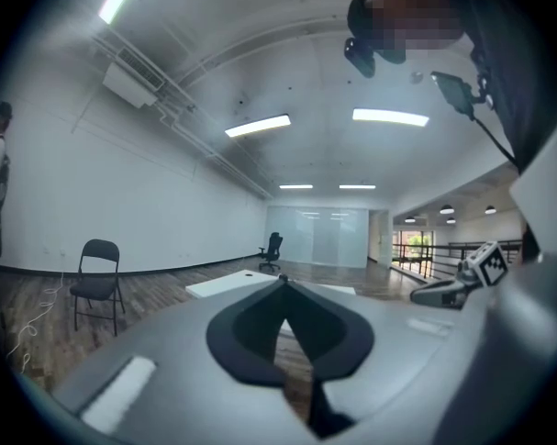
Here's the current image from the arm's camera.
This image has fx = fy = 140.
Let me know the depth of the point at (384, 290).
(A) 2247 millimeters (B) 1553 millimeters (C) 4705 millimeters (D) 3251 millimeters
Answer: (A)
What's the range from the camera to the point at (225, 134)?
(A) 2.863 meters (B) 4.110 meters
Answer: (A)
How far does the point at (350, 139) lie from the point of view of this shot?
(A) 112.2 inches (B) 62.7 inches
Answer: (A)
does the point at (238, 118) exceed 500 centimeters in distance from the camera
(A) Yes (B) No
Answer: (B)
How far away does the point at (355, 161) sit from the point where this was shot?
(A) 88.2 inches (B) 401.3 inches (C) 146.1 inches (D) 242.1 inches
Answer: (C)
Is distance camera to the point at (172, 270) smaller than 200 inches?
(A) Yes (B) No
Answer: (A)
